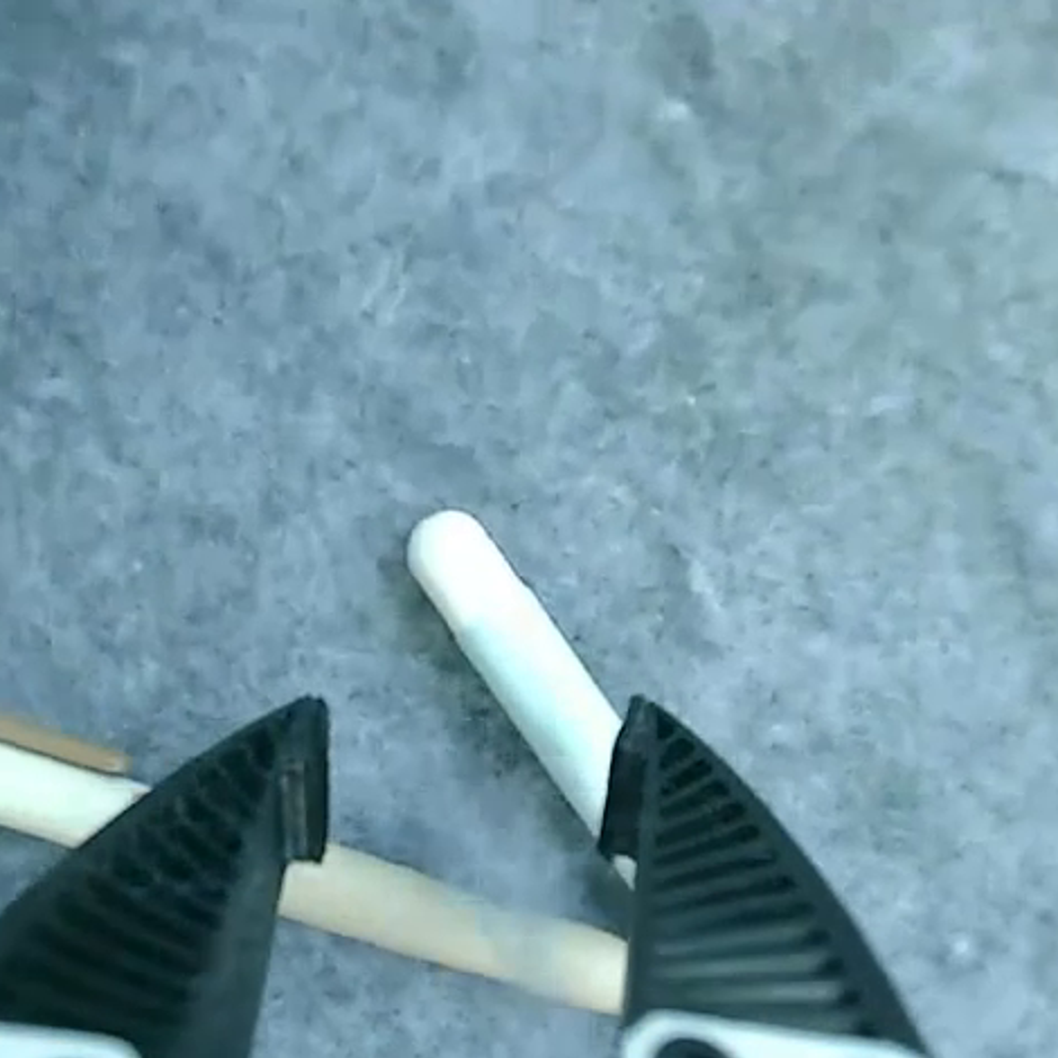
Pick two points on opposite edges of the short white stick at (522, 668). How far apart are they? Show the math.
Actual size ≈ 1.2 cm
Edges: (492, 690), (564, 640)
Size in pixels = √((564 − 492)² + (690 − 640)²) = 88 px
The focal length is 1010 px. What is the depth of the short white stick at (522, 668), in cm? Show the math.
Distance from the camera = focal length × actual size / size in pixels = 1010 × 1.2 / 88 = 13.8 cm
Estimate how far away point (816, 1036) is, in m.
0.076
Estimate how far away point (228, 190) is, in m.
0.133
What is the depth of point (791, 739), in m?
0.143
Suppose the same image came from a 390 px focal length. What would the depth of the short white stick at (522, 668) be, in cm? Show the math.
Distance from the camera = focal length × actual size / size in pixels = 390 × 1.2 / 88 = 5.3 cm
